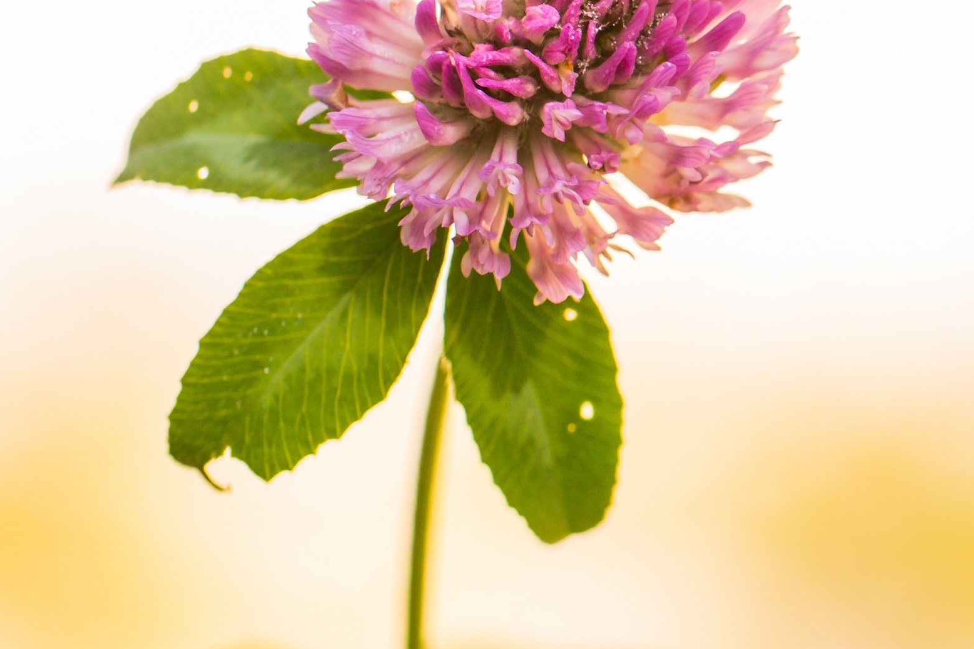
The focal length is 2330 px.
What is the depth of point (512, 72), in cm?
13.5
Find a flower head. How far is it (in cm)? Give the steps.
Location: (549, 64)
Edge pixels: (308, 49), (775, 84)
Size in the image = √((775 − 308)² + (84 − 49)²) = 468 px
Physical size ≈ 2.7 cm
Distance = focal length × physical size / size in the image = 2330 × 2.7 / 468 = 13.4 cm
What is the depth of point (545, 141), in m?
0.135
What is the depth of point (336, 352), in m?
0.140
